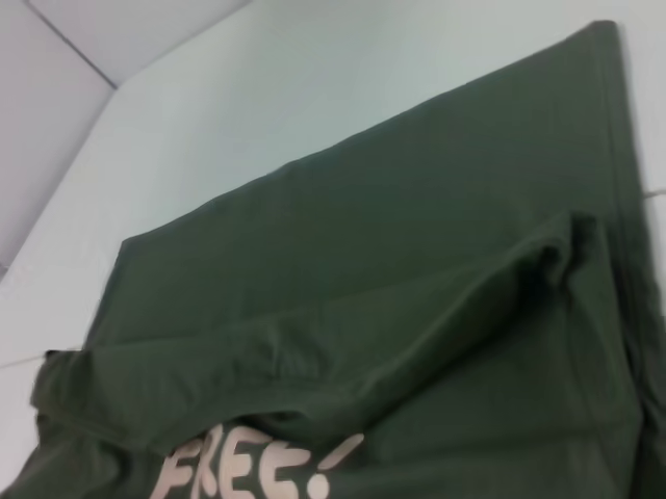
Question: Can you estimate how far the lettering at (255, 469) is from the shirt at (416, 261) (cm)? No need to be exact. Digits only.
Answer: 16

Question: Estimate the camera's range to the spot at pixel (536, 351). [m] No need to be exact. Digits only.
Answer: 0.32

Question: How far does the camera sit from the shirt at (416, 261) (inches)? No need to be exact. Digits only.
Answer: 16

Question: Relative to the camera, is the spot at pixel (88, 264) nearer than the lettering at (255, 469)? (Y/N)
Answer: N

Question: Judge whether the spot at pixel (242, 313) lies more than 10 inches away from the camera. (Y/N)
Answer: Y

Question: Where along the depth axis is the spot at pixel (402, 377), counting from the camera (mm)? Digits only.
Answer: 336

